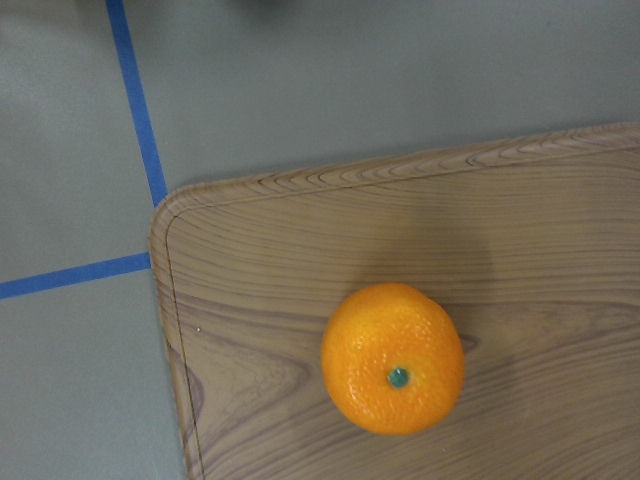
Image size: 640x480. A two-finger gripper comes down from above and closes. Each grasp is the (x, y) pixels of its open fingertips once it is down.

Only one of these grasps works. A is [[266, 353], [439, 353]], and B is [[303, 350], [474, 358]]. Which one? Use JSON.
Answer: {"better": "B", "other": "finger_hits_object"}

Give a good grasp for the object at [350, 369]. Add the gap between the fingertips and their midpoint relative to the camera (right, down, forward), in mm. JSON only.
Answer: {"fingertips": [[303, 365], [476, 333]], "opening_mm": 90, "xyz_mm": [35, 55, 239]}

